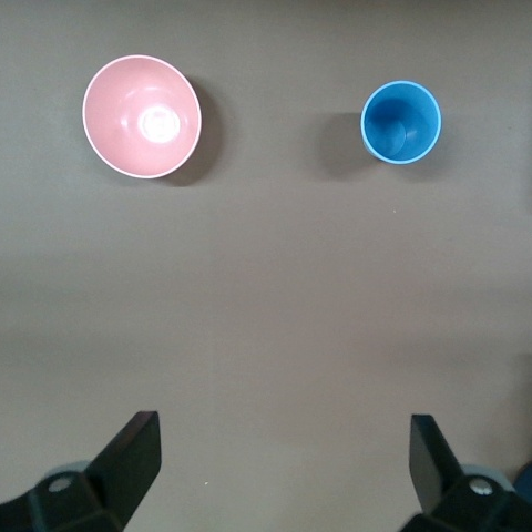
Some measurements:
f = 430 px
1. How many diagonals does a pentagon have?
A pentagon has five diagonals.
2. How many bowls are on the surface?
There is one bowl.
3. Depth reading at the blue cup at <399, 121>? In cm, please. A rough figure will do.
52 centimetres
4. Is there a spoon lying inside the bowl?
No, there is no spoon in the bowl.
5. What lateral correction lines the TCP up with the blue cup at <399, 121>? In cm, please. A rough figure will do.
11 centimetres to the right
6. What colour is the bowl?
The bowl is pink.
